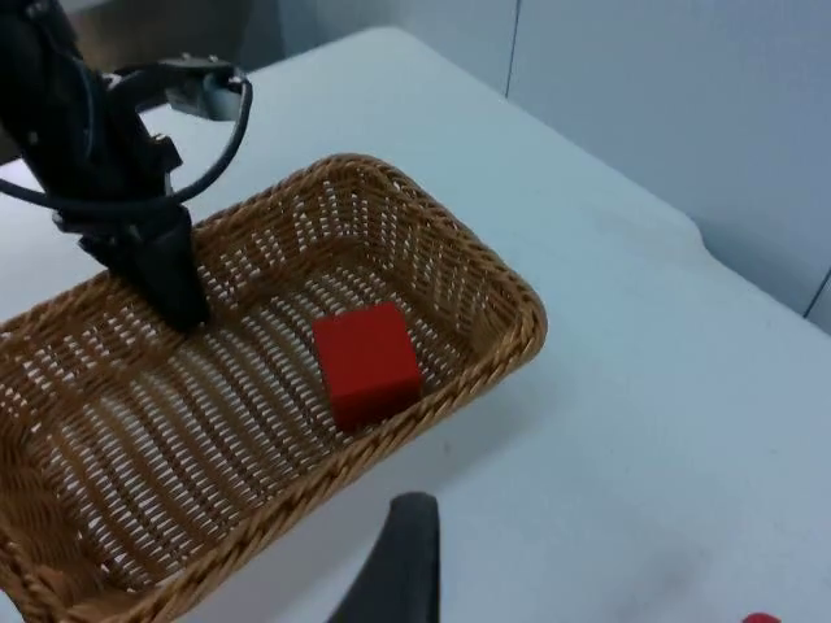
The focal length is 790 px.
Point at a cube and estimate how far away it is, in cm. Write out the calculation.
Pixel: (368, 365)
Endpoints: (324, 378), (414, 354)
Span in pixels = √((414 - 324)² + (378 - 354)²) = 93 px
True span ≈ 6.1 cm
Depth = focal length × true span / span in pixels = 790 × 6.1 / 93 = 51.8 cm
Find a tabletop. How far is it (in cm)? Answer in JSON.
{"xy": [649, 390], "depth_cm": 65.0}
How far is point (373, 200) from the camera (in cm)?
62.0
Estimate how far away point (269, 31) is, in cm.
132.1
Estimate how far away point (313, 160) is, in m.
0.842
